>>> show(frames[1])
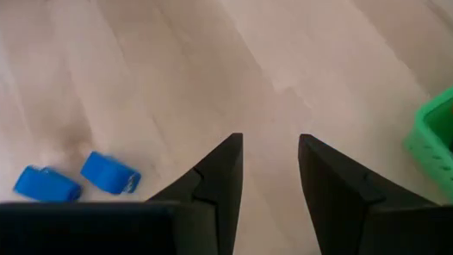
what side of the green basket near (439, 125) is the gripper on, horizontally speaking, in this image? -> left
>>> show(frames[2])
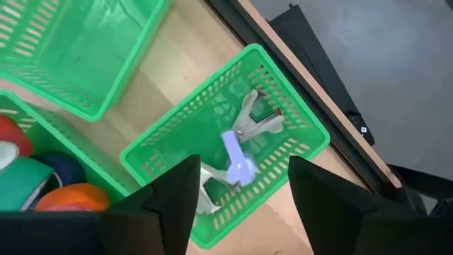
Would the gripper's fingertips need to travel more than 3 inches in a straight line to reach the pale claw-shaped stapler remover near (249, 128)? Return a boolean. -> true
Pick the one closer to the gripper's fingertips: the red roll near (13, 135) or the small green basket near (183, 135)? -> the small green basket
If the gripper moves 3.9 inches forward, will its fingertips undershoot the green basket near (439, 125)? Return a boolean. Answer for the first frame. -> false
